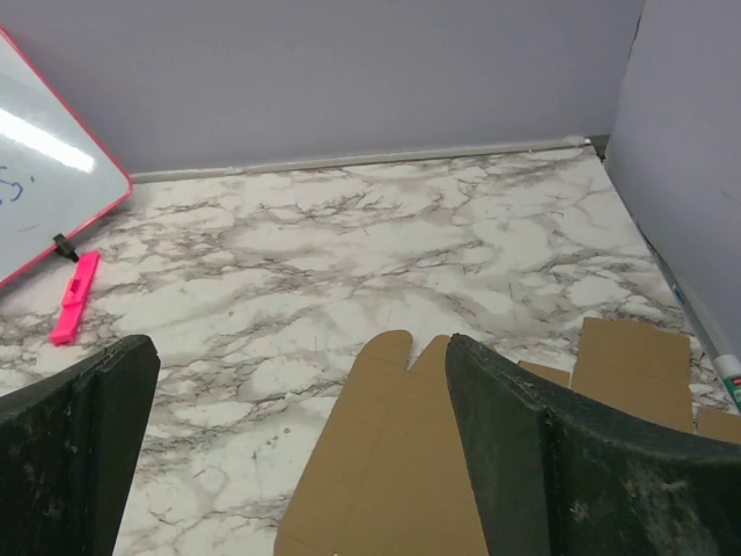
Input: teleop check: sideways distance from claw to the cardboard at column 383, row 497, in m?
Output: right: 0.058
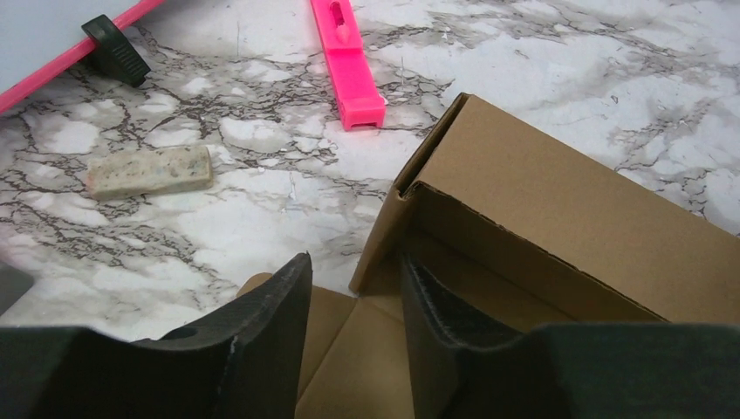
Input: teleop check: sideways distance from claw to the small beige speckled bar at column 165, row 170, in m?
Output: left: 0.093
